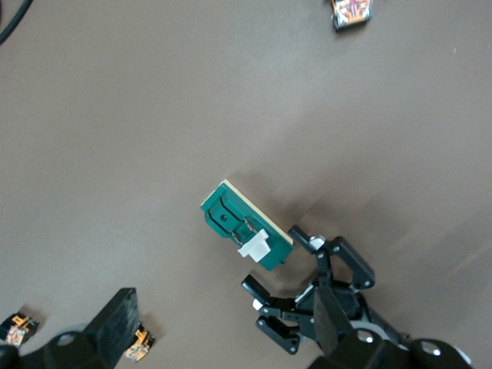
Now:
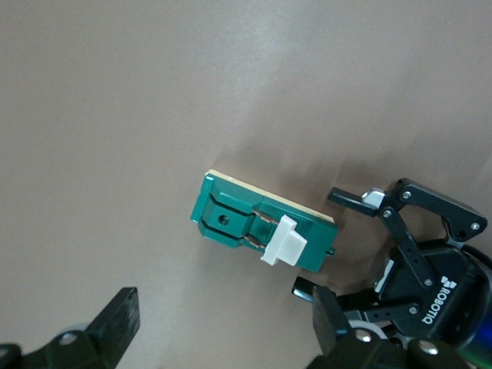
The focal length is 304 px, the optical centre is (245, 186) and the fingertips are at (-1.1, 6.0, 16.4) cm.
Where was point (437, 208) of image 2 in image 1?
[350, 264]
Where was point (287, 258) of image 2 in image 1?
[254, 256]
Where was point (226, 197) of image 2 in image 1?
[231, 204]
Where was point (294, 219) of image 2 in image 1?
[267, 233]
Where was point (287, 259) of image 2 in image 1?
[254, 257]
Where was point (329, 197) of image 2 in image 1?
[289, 231]
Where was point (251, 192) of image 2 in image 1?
[247, 206]
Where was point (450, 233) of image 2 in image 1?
[352, 282]
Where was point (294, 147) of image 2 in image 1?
[286, 186]
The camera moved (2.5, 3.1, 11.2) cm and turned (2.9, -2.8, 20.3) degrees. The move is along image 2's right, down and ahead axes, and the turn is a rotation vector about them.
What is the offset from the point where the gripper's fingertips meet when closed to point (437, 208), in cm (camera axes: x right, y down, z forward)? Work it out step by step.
In image 1: (350, 264)
Lens distortion: small
Corrected for the turn = (350, 264) rotated by (-2.9, 2.8, -20.3) degrees = (392, 237)
Parallax in x = 392 - 437 = -45 px
Pixels from centre = 392 - 245 = 147 px
Depth = (focal length * move right - pixels from centre * move ahead) / parallax = (304 * 2.5 - 147 * 11.2) / (-45) = (760 - 1646.4) / (-45) = -886.4 / (-45) = 19.7 cm
Right of the camera = (x - centre x) * depth / focal length = (437 - 245) * 19.7 / 304 = 12.4 cm
Down from the camera = (y - centre y) * depth / focal length = (208 - 186) * 19.7 / 304 = 1.4 cm
Offset = (right, down, depth) - fingertips = (12.4, 1.4, 19.7) - (-1.1, 6.0, 16.4) = (13.5, -4.6, 3.3) cm
Would the fingertips close on that exact spot? no
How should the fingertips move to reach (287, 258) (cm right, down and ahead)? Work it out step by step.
In image 1: (254, 256)
Lens distortion: small, but the point shifts too little to triangulate reliably
Depth by eye ≈ 22.6 cm
Right of the camera = (x - centre x) * depth / focal length = (287 - 245) * 22.6 / 304 = 3.1 cm
Down from the camera = (y - centre y) * depth / focal length = (258 - 186) * 22.6 / 304 = 5.4 cm
Offset = (right, down, depth) - fingertips = (3.1, 5.4, 22.6) - (-1.1, 6.0, 16.4) = (4.2, -0.6, 6.2) cm
Would the fingertips close on that exact spot? no
